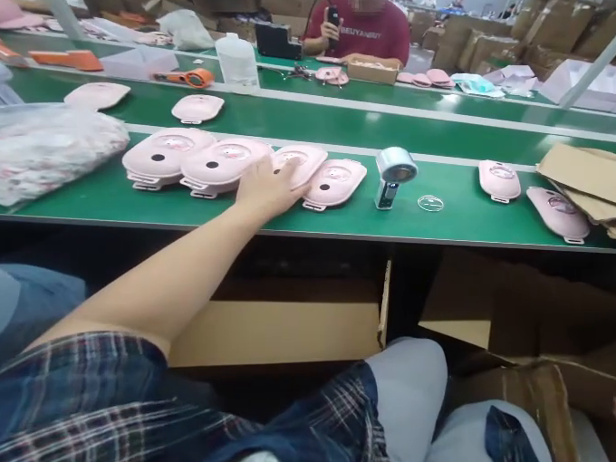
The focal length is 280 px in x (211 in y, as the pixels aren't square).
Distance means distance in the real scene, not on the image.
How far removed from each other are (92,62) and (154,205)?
744mm

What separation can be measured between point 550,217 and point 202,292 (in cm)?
59.9

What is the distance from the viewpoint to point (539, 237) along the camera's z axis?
1.435 feet

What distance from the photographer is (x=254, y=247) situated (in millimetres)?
831

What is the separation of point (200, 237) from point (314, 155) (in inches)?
11.43

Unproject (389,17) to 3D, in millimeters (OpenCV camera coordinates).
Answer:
(363, -1359, 1145)

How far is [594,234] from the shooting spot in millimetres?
431

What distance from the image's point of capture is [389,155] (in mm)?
413

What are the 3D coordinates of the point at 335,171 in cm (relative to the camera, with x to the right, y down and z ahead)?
(5.2, -14.9, 53.4)

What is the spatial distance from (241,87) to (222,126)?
0.190 m

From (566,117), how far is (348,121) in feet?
3.668

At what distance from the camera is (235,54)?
0.755 meters

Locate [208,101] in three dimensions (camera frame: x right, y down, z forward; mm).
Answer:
(-251, -440, 765)

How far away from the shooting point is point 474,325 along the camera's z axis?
0.700 meters

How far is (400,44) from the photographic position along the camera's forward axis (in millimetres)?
1246

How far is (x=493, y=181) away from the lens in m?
0.519

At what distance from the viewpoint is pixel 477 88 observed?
1045 millimetres
